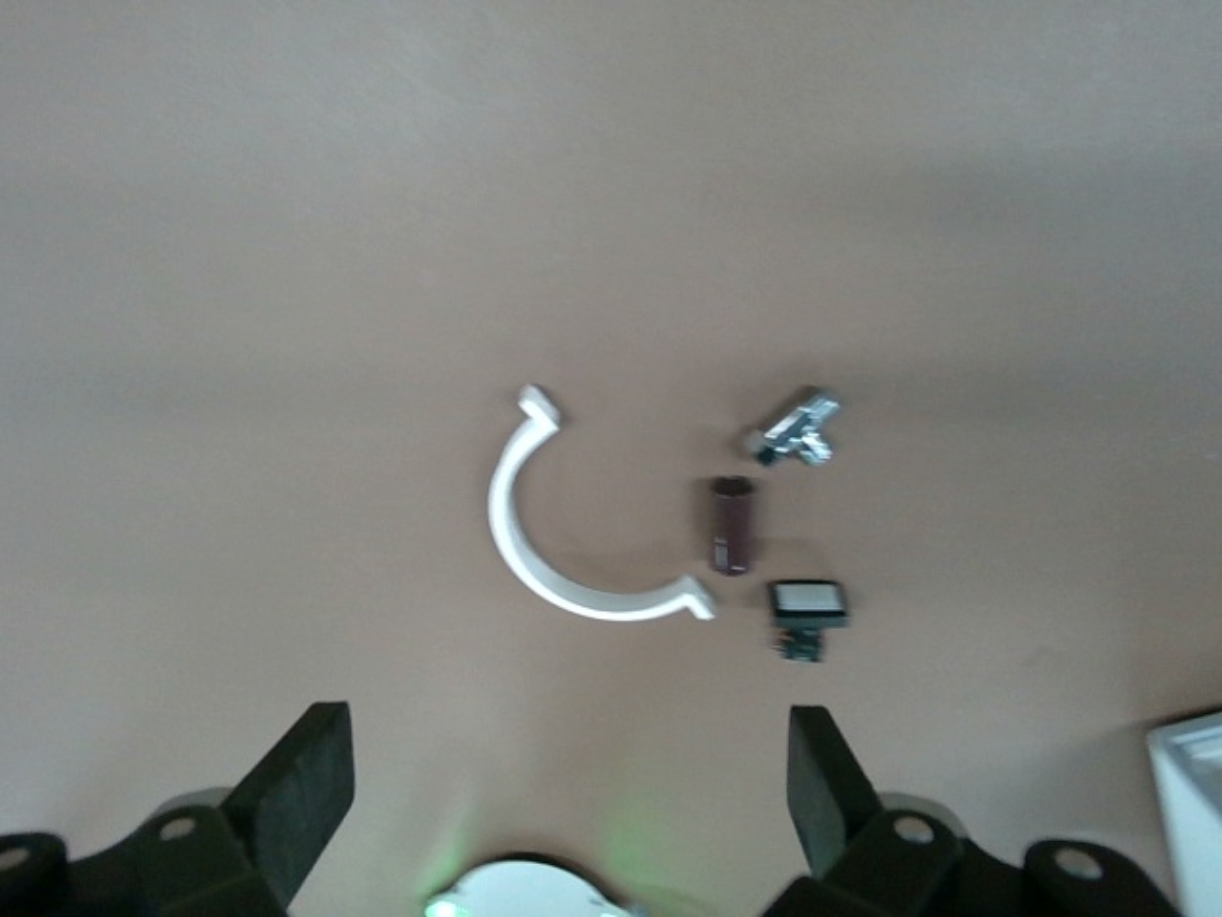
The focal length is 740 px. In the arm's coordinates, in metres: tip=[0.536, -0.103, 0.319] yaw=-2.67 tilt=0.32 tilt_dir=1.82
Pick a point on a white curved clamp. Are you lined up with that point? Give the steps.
White curved clamp: pixel (684, 593)
Where the gripper would land: (635, 364)
Gap right in the image ≈ 0.033 m
Gap up in the image ≈ -0.157 m
Image right, in the arm's axes = (cos(yaw), sin(yaw)) = (cos(-2.67), sin(-2.67)) = (-0.891, -0.454)
Image up, in the arm's axes = (-sin(yaw), cos(yaw)) = (0.454, -0.891)
Move = gap right × image right + gap up × image up = 0.033 × (-0.891, -0.454) + (-0.157) × (0.454, -0.891) = (-0.101, 0.125) m
Target = tip + move = (0.536, -0.103) + (-0.101, 0.125) = (0.435, 0.022) m
Length of the move = √((-0.101)² + 0.125²) = 0.161 m
Lined up (within 0.02 m)? 0.161 ≥ 0.02, so no
